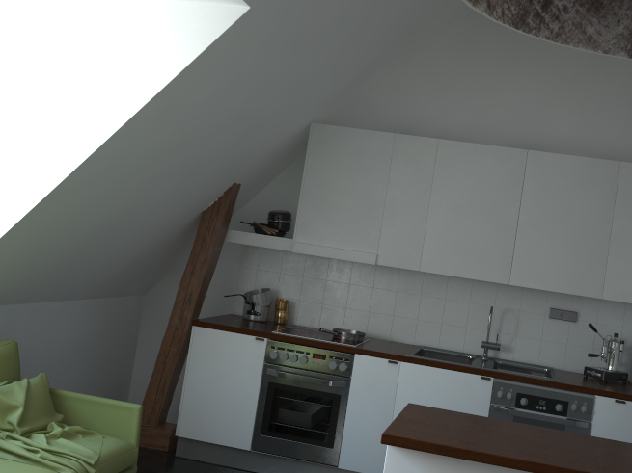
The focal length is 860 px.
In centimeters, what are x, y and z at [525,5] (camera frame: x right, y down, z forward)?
(33, -36, 130)

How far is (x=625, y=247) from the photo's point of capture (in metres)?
5.40

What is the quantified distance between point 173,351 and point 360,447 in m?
1.45

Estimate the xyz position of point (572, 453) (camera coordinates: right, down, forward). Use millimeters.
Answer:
(971, 822, 3212)

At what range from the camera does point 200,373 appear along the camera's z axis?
5.76 meters

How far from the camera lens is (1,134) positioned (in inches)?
166

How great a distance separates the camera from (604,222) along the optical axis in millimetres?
5437

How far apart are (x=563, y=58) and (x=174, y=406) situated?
3862 mm

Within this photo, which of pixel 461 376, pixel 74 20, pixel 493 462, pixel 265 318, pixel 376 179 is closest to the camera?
pixel 493 462

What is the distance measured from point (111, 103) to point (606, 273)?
325cm

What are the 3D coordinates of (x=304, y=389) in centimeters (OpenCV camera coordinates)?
(-7, 99, 558)

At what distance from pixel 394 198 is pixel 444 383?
128cm

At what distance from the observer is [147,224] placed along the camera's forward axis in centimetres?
542

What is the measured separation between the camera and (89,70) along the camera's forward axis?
412 cm

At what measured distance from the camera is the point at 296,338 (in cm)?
561

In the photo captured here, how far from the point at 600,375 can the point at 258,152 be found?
270 centimetres

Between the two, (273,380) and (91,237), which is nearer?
(91,237)

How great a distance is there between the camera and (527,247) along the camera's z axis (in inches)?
219

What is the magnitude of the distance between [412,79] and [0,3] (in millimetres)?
3004

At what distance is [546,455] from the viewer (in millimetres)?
3119

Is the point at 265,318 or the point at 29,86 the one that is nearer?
the point at 29,86

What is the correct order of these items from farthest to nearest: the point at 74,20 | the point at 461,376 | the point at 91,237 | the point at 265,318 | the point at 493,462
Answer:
1. the point at 265,318
2. the point at 461,376
3. the point at 91,237
4. the point at 74,20
5. the point at 493,462

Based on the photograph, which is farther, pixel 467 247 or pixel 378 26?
pixel 467 247
